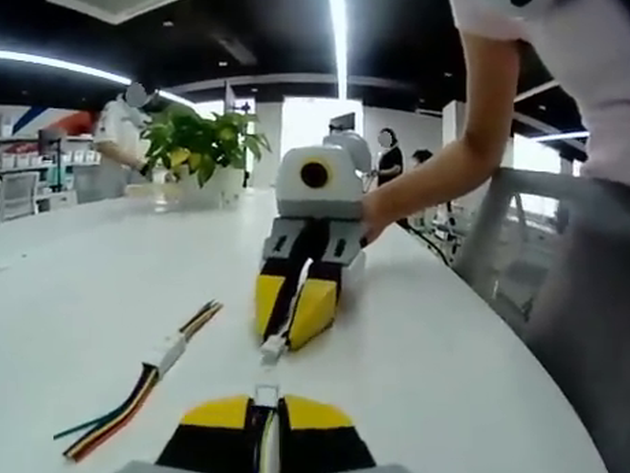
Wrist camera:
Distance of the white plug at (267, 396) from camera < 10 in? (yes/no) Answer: Yes.
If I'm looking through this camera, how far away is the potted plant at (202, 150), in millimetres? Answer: 717 mm.
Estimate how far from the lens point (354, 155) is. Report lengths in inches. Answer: 9.6 in.
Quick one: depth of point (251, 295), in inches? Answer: 9.3 in.
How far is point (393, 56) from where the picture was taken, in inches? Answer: 146.3 in.
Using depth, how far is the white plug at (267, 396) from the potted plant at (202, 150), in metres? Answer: 0.732 m.
